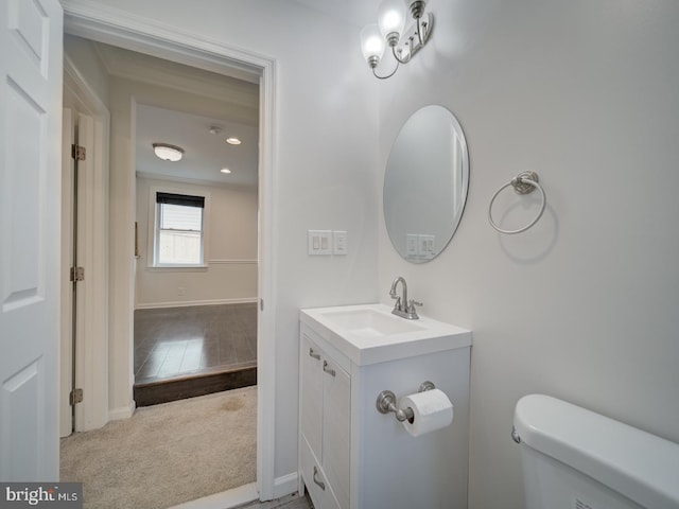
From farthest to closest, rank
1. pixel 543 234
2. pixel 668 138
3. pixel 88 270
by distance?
pixel 88 270
pixel 543 234
pixel 668 138

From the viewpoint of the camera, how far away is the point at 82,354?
167 cm

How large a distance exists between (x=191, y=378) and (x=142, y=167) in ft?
12.4

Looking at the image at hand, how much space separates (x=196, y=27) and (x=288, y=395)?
1.77m

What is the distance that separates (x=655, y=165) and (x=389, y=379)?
830 millimetres

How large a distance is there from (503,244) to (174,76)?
97.0 inches

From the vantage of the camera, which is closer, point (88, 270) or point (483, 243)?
point (483, 243)

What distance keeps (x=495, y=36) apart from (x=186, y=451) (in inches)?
97.6

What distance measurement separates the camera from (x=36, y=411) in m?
0.83

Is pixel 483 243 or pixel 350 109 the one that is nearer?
pixel 483 243

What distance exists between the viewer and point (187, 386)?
2080mm

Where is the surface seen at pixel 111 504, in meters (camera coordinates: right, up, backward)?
(-1.05, -1.15, -1.18)

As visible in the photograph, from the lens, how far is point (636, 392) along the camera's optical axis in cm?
57

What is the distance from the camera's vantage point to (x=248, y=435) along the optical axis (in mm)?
1658

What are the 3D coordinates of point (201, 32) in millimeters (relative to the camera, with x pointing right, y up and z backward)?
(-625, 1003, -1157)

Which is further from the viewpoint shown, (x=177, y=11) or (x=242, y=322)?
(x=242, y=322)

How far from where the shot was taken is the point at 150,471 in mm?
1371

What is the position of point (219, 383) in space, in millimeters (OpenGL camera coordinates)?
(-1024, -1096, -2180)

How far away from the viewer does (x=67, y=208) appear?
158cm

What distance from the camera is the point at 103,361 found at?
67.2 inches

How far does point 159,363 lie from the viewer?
2373 mm

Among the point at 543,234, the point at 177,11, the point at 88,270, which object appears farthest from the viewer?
the point at 88,270

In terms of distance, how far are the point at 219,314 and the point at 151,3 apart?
404 cm
